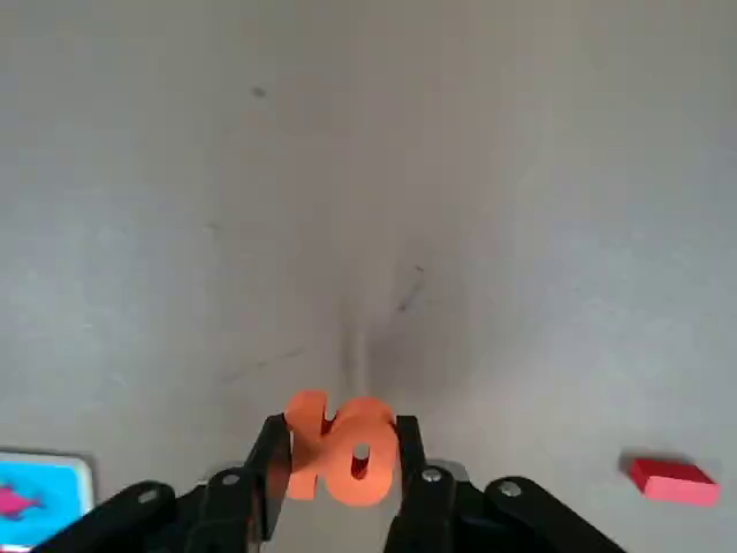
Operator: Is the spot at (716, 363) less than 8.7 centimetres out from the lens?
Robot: no
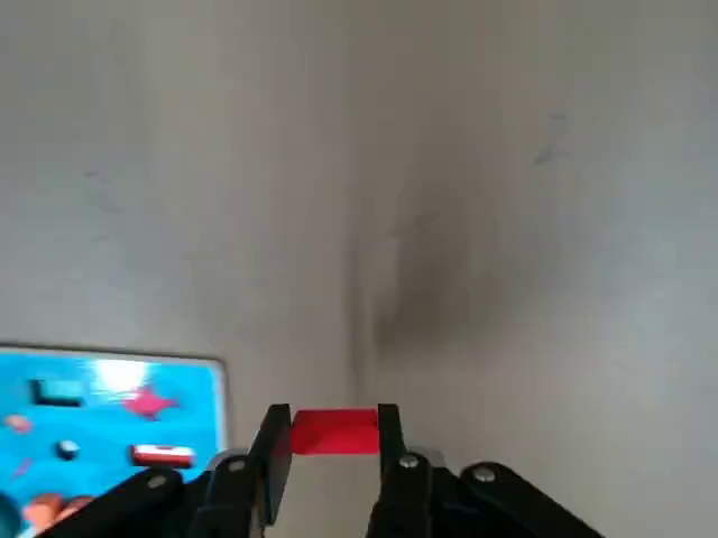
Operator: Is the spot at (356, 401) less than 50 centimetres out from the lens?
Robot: yes
